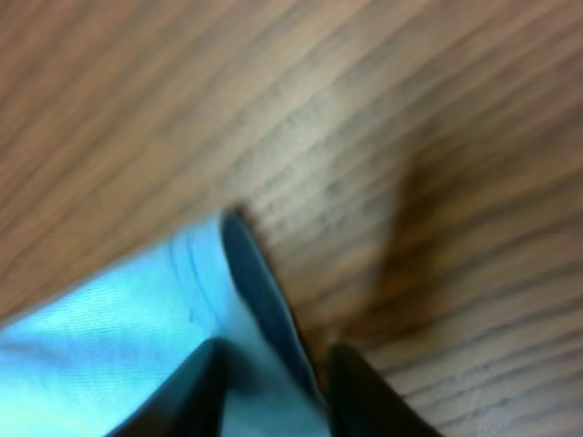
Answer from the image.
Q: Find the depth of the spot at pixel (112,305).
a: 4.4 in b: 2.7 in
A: a
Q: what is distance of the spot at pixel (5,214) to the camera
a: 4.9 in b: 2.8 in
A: a
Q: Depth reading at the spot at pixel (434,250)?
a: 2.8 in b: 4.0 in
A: b
